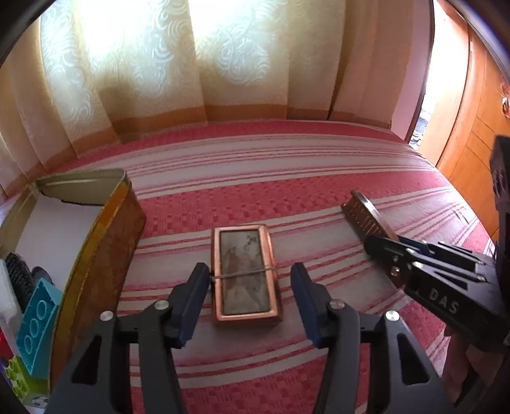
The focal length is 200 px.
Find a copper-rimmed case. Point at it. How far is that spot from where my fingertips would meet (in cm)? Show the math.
Where the fingertips would meet: pixel (248, 268), depth ≈ 13.1 cm
Copper-rimmed case: pixel (241, 249), depth ≈ 13.0 cm
Forward = object depth − fingertip depth = 13.0 − 13.1 = -0.1 cm
Right of the fingertips ≈ -0.5 cm
Down from the fingertips ≈ -1.3 cm
Distance = √(forward² + right² + down²) = √((-0.1)² + (-0.5)² + (-1.3)²) = 1.4 cm
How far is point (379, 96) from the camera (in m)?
0.327
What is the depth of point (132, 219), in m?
0.138
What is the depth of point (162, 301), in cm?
7.6
